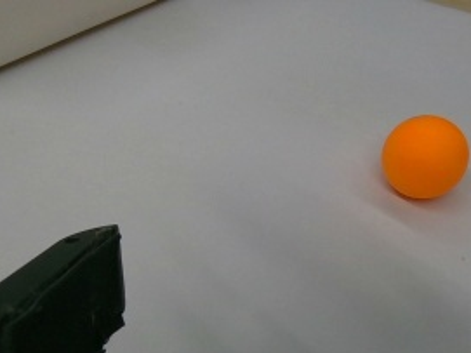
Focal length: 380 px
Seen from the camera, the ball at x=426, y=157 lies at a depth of 172 mm.
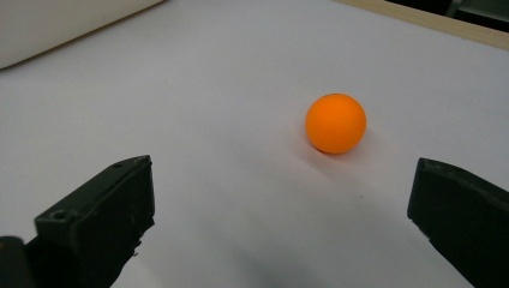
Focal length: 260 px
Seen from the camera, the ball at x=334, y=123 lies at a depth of 165 mm.
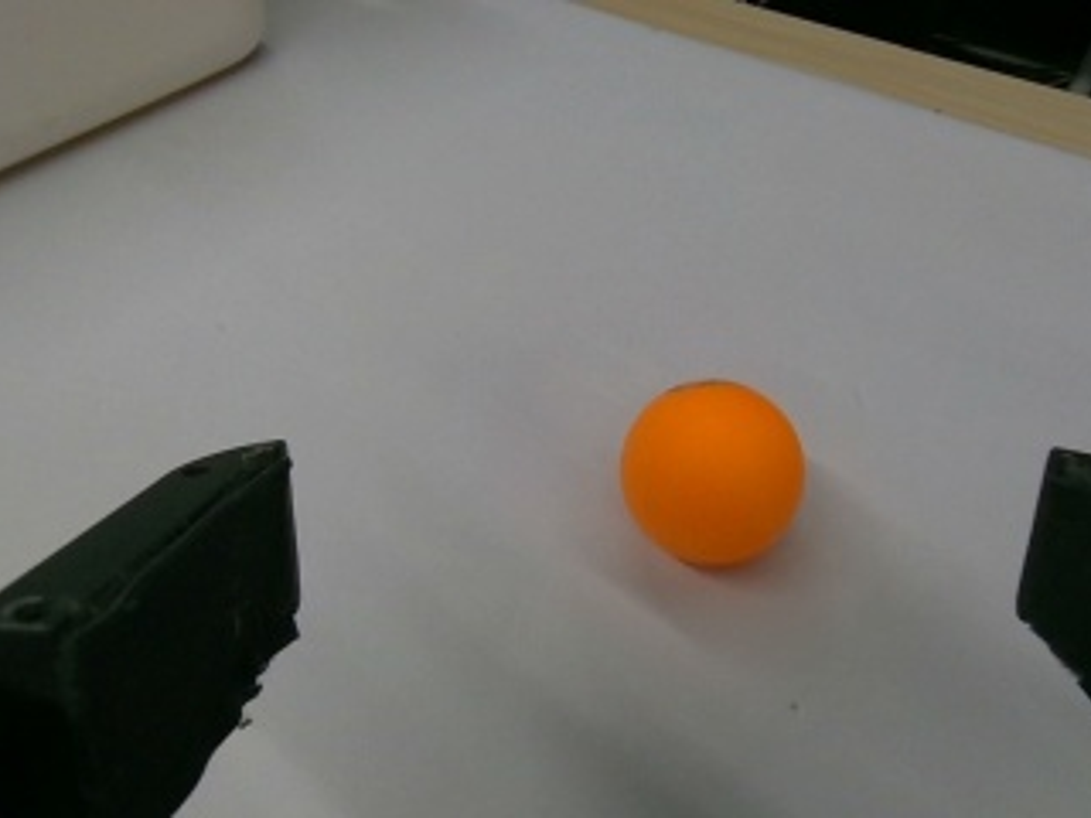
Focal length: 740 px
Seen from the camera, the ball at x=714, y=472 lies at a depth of 151 mm.
